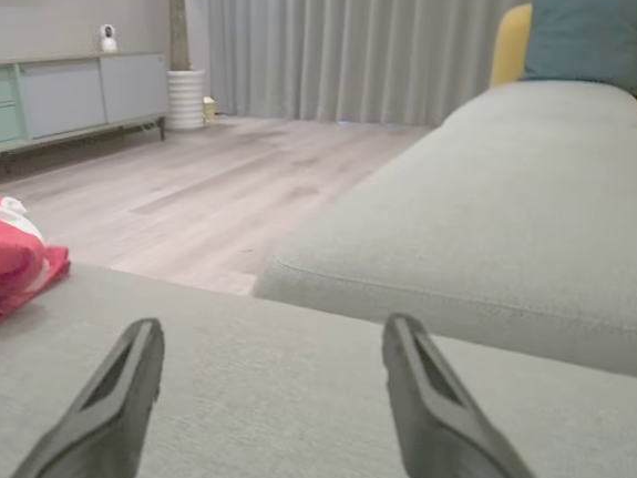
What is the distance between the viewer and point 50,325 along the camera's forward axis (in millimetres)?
377

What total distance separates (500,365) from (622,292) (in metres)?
0.235

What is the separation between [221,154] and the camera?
2867 mm

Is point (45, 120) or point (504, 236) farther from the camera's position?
point (45, 120)

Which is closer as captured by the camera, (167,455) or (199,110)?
(167,455)

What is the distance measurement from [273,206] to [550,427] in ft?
5.661

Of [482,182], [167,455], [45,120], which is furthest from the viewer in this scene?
[45,120]

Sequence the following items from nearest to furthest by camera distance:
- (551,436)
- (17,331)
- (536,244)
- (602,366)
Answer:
(551,436) → (17,331) → (602,366) → (536,244)

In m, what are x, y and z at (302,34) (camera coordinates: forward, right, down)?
(3.874, -0.118, -1.387)

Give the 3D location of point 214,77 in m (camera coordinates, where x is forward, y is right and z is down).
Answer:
(4.207, -0.799, -1.223)

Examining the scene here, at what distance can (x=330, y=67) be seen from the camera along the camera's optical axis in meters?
3.868

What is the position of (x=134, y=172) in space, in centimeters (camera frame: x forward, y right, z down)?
(247.3, -84.6, -30.6)

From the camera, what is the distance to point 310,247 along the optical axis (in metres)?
0.630

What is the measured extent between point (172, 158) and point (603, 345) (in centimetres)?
252.8

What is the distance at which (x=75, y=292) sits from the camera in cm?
44.9

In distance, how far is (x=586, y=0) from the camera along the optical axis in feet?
8.021

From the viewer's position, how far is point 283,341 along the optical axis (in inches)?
14.42

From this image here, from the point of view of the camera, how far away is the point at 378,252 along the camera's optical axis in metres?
0.603

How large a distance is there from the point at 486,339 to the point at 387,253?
0.139 m

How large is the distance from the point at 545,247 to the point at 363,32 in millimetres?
3414

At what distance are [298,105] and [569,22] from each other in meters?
1.973

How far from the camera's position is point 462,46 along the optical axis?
3.550 metres

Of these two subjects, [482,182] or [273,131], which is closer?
[482,182]
